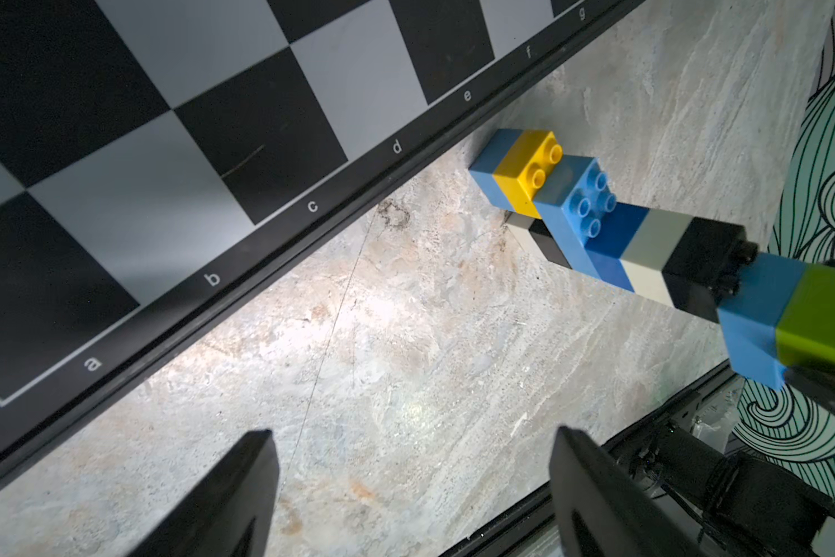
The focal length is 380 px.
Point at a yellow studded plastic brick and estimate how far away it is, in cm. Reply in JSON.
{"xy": [521, 175], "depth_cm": 19.7}
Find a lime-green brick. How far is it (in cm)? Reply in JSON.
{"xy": [834, 324], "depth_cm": 15.1}
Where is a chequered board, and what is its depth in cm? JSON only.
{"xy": [145, 58], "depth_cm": 10.3}
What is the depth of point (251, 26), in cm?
11.4
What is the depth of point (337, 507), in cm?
22.8
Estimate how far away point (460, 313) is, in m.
0.24
